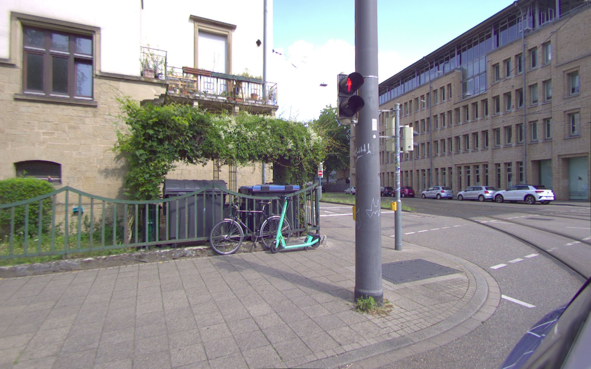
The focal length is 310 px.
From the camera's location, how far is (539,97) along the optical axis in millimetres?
28050

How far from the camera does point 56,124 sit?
824 cm

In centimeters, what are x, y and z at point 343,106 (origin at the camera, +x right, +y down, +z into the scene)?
(63, -88, 374)

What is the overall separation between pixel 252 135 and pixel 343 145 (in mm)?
61305

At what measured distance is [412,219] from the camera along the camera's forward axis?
1342 cm

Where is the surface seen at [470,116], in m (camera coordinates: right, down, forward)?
(20.22, -7.08, 34.60)

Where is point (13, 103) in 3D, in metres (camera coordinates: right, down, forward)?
(-7.16, -1.91, 7.86)

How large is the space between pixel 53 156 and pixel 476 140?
37916 millimetres

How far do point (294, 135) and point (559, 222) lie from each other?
1131 centimetres

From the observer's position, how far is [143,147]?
20.4 ft

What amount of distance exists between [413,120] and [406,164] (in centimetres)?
622

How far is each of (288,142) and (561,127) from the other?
29.5 metres

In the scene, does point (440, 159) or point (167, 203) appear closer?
point (167, 203)

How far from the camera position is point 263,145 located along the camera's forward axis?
23.1 feet

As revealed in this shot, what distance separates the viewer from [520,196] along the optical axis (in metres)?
24.5

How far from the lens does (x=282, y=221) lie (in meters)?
6.38

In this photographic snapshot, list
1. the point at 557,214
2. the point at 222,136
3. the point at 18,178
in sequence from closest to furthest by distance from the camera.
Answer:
the point at 222,136 → the point at 18,178 → the point at 557,214

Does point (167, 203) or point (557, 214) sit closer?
point (167, 203)

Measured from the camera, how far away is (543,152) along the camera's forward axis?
27.2m

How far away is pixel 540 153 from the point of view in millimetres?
27524

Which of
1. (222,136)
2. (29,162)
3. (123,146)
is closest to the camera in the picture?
(123,146)

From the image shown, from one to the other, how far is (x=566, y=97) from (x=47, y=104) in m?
34.3

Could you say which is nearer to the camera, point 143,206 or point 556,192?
point 143,206
